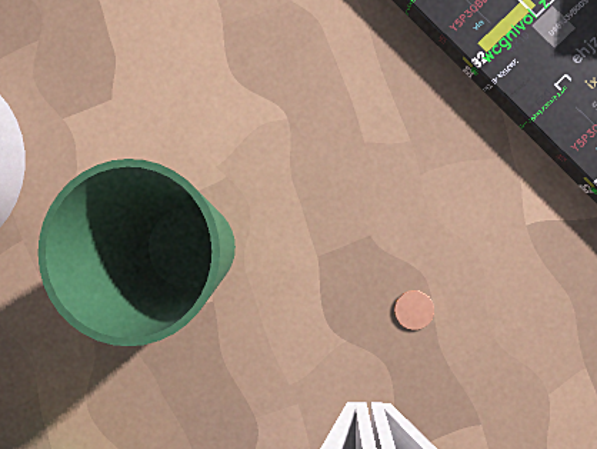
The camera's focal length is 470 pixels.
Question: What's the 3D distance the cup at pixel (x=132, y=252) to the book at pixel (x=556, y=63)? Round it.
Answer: Approximately 0.23 metres.

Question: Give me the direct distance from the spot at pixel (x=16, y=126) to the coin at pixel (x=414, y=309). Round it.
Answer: Approximately 0.23 metres.

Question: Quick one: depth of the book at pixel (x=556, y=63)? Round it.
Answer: Approximately 0.23 metres.

